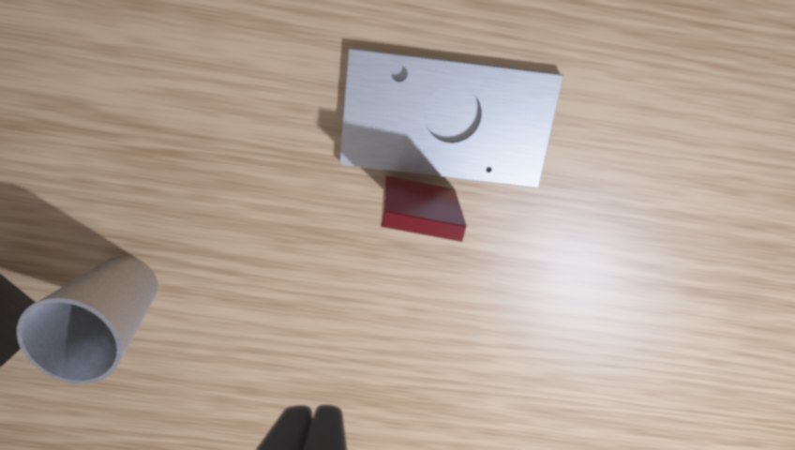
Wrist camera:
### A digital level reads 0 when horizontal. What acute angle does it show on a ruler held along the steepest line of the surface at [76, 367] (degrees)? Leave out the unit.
83

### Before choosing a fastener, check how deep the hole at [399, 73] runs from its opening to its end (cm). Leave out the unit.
0.6

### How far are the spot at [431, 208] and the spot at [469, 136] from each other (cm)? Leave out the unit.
6.5

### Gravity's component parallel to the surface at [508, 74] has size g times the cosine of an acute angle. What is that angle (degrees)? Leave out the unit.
89

